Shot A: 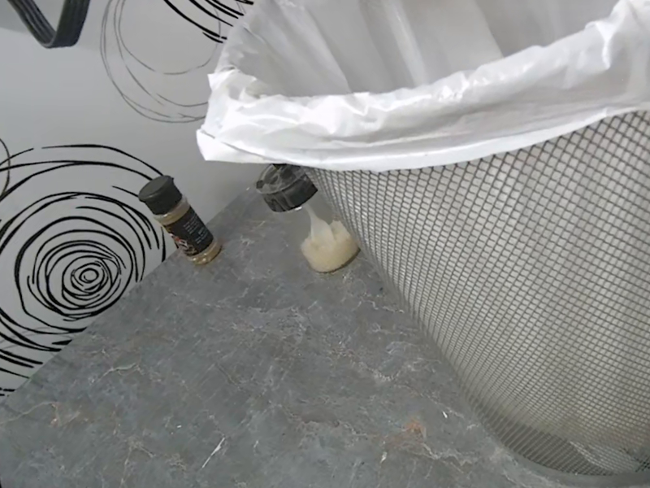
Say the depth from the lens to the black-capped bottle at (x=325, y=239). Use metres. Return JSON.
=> {"result_m": 0.582}
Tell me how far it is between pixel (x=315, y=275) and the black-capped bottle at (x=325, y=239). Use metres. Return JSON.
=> {"result_m": 0.044}
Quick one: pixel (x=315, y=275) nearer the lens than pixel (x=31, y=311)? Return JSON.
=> {"result": true}
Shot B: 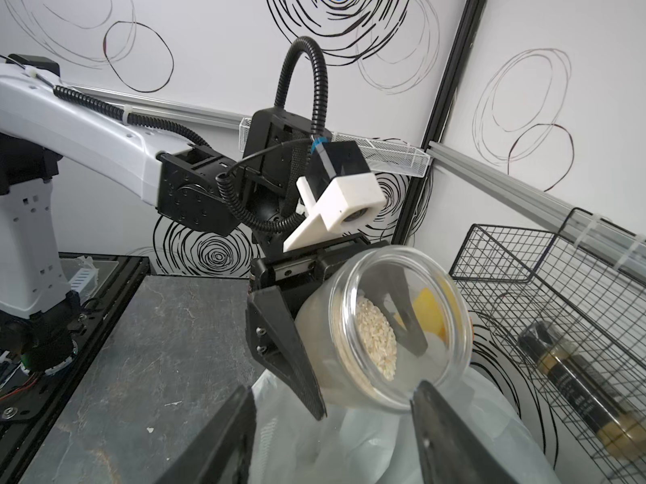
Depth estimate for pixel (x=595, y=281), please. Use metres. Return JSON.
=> {"result_m": 0.334}
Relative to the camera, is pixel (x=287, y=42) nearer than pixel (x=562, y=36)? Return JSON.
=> {"result": false}
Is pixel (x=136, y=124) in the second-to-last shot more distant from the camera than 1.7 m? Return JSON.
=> {"result": false}
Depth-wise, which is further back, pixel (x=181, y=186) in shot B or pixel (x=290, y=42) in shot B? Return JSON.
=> {"result": "pixel (x=290, y=42) in shot B"}
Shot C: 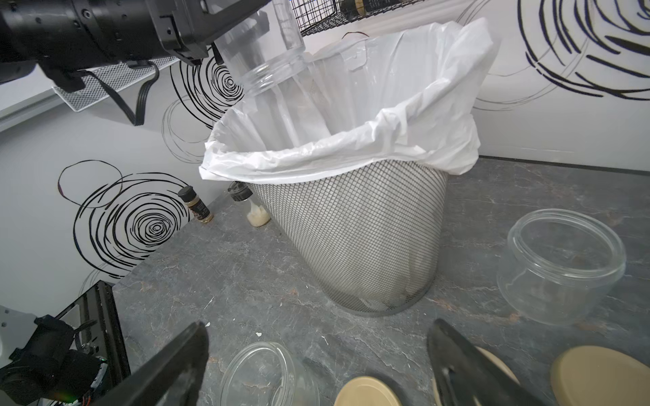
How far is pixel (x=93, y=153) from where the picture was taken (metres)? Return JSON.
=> {"result_m": 0.578}
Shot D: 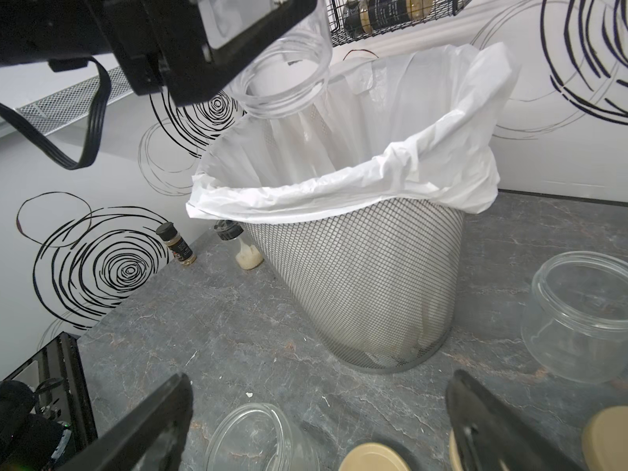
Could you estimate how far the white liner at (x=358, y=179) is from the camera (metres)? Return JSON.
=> {"result_m": 0.143}
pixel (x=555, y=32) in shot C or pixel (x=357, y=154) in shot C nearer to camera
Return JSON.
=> {"result": "pixel (x=357, y=154) in shot C"}
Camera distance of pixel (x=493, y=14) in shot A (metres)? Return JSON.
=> {"result_m": 0.329}
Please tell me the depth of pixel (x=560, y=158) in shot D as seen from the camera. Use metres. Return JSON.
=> {"result_m": 0.429}
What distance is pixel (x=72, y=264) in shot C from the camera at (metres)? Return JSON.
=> {"result_m": 0.594}
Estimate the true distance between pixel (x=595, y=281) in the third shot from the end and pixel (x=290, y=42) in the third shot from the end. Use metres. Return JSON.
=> {"result_m": 0.666}
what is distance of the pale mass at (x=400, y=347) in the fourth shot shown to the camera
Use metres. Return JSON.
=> {"result_m": 0.300}
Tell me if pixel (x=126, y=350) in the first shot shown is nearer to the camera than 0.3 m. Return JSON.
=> {"result": false}
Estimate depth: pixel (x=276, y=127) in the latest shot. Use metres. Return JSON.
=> {"result_m": 0.336}
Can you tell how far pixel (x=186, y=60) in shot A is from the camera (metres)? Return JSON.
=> {"result_m": 0.814}
